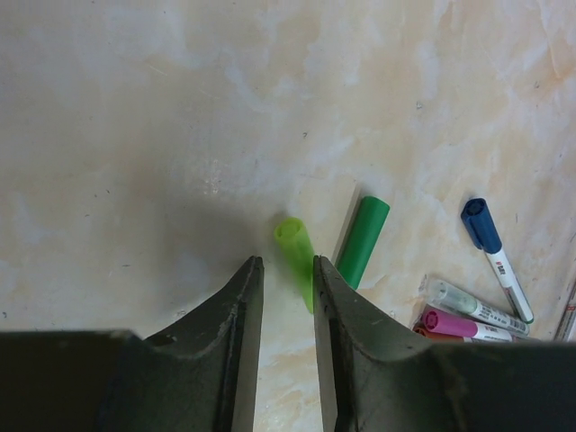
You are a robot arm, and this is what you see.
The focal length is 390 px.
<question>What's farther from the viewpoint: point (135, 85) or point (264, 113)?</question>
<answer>Point (264, 113).</answer>
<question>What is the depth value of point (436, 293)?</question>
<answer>21.4 cm.</answer>
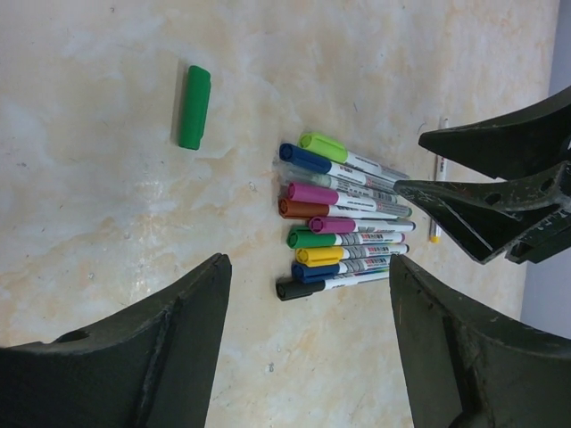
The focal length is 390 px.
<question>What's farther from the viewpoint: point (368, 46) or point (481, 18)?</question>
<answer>Point (481, 18).</answer>
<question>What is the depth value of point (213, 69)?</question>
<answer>21.7 cm.</answer>
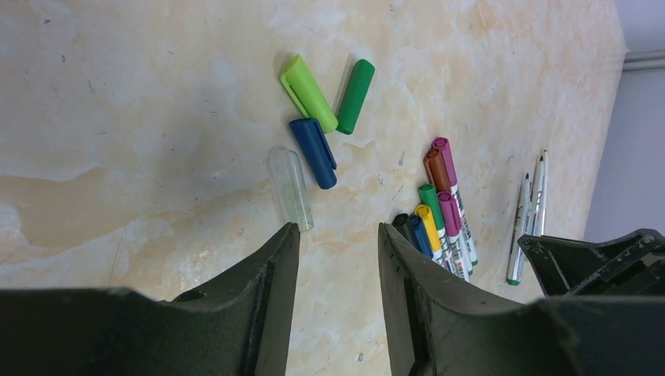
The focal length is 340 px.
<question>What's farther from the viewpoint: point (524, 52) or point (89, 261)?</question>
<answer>Point (524, 52).</answer>
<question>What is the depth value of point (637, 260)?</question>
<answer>25.5 cm.</answer>
